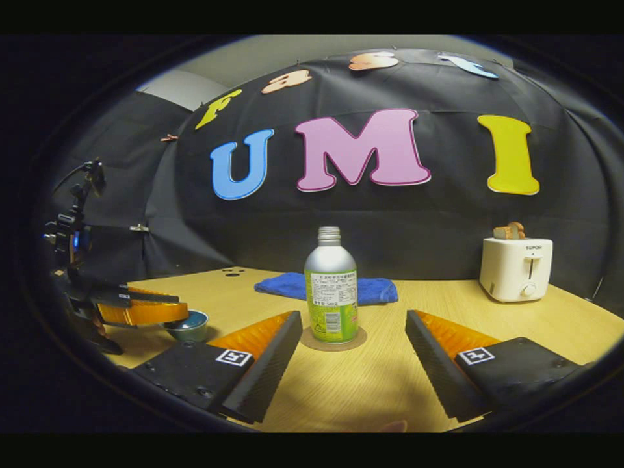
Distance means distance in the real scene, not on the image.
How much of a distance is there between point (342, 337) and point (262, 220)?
1.643ft

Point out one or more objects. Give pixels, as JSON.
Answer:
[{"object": "teacup", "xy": [188, 325]}]

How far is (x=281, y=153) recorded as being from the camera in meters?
0.560

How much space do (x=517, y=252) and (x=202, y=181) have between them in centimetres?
95.9

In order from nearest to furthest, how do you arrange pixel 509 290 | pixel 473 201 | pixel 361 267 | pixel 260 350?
pixel 260 350, pixel 509 290, pixel 473 201, pixel 361 267

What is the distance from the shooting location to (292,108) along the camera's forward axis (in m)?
0.532

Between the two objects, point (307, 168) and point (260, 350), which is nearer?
point (260, 350)

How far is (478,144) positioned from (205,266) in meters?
1.069

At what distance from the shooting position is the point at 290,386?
0.130 meters

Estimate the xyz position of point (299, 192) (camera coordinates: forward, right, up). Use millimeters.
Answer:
(554, -40, 134)

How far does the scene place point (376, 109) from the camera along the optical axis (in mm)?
421

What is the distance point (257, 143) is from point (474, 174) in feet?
2.222

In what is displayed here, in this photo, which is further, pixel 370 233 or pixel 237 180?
pixel 237 180

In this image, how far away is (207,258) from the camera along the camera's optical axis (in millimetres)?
730

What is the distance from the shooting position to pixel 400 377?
124 mm

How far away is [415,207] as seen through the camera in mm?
424

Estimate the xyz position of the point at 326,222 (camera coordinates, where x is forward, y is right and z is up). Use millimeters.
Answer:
(533, 39, 35)

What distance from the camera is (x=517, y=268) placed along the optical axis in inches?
7.48
